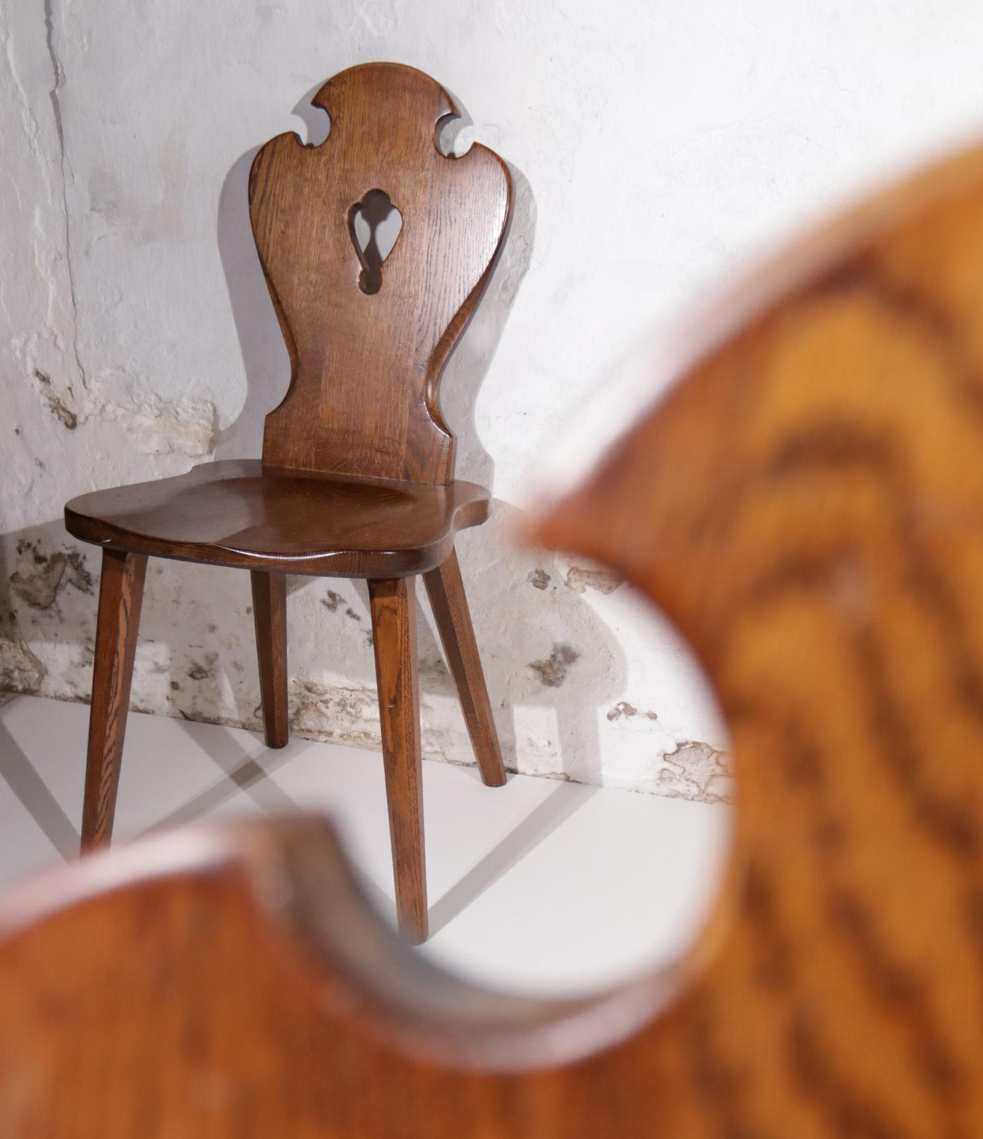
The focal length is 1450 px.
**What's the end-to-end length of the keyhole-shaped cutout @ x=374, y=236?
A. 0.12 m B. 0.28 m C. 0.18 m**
A.

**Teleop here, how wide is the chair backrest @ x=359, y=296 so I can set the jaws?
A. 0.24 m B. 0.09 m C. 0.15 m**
A.

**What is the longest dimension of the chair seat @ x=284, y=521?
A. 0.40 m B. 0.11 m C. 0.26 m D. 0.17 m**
A.

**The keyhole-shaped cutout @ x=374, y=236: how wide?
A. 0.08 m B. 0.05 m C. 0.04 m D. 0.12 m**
B.

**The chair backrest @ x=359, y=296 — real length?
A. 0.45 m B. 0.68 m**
A.

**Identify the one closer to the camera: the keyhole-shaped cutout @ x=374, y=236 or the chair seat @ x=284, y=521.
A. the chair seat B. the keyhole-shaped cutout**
A.

